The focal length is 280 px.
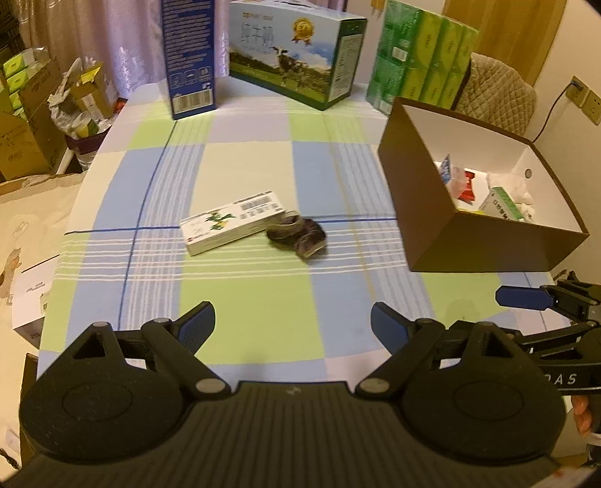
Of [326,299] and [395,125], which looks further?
[395,125]

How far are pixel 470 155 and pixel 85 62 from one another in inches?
67.33

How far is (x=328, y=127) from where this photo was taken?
50.3 centimetres

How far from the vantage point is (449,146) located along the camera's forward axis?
0.45 meters

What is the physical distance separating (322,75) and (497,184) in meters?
0.41

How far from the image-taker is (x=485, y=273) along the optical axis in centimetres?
34.9

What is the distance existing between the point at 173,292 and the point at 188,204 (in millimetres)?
130

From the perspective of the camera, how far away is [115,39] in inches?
36.86

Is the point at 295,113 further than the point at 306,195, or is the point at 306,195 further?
the point at 295,113

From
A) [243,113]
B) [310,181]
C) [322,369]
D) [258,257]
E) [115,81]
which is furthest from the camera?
[115,81]

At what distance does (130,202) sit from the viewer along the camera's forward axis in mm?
351

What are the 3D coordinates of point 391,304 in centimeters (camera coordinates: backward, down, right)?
(-31.1, 7.7, 11.4)

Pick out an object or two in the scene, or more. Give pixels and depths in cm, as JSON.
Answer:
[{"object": "checked tablecloth", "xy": [240, 297], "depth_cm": 29.8}, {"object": "tall blue carton", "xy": [190, 56], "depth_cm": 38.3}, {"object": "brown cardboard box", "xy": [477, 244], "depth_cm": 28.5}, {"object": "green-and-white packet", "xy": [502, 205], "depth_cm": 37.0}, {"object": "flat white carton", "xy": [232, 222], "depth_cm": 32.1}]

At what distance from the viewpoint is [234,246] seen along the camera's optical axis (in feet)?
1.10

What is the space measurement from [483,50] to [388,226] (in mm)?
705

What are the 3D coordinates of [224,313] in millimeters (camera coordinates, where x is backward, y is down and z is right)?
(-285, 79, -75)

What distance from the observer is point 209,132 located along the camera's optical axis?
45.7 cm

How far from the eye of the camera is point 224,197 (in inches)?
14.79
